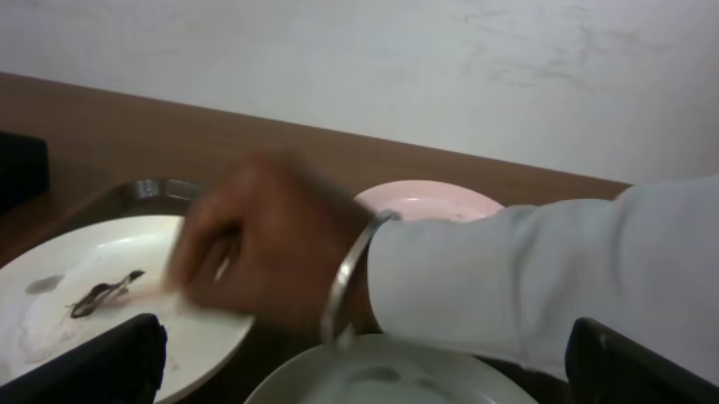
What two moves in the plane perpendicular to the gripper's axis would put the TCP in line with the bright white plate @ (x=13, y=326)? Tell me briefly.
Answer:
It's 23.4 cm to the left and 13.2 cm down.
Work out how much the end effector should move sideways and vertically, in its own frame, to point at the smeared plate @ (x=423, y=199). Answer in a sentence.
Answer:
The gripper should go 5.9 cm to the right and 12.2 cm down.
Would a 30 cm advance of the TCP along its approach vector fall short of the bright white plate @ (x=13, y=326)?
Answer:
Nope.
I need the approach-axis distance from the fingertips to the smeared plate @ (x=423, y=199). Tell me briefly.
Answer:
I'd say 31.2 cm.
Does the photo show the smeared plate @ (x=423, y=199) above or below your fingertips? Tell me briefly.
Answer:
In the photo, the smeared plate @ (x=423, y=199) is above the fingertips.
